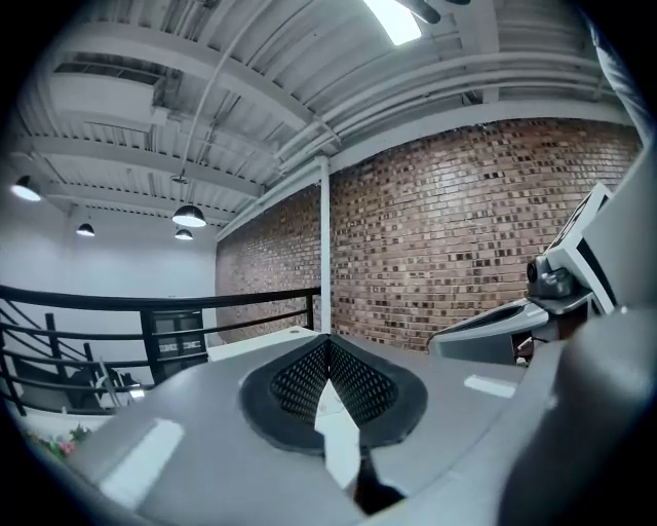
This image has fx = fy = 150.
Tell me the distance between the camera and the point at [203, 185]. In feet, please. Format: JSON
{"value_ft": 8.7}
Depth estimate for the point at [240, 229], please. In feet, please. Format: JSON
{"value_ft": 12.1}
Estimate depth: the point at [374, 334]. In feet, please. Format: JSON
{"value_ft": 4.5}
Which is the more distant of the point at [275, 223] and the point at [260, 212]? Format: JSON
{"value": "point at [260, 212]"}
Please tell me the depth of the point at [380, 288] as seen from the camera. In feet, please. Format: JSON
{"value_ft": 4.5}
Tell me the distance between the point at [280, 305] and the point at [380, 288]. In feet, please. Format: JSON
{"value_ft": 5.3}
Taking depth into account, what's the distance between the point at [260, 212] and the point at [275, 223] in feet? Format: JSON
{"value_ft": 2.4}
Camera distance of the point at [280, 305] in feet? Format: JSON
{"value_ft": 7.6}
